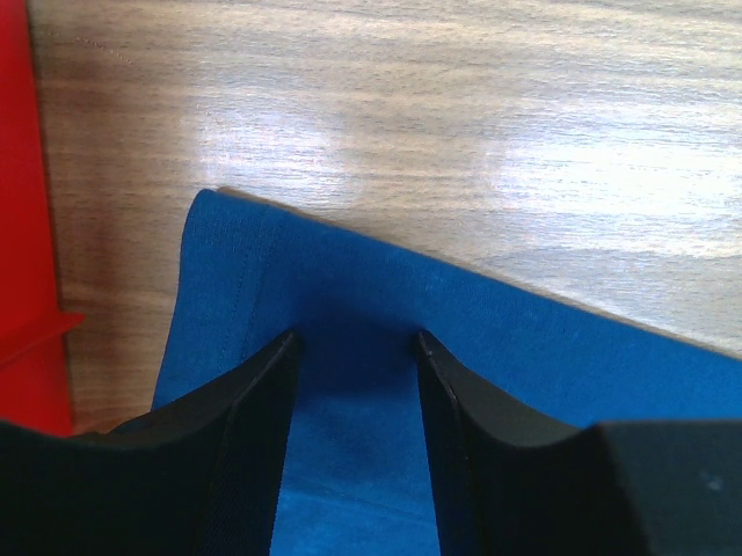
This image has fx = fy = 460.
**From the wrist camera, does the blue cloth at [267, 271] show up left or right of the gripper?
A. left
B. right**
A

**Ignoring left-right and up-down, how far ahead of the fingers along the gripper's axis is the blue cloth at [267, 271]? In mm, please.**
15 millimeters

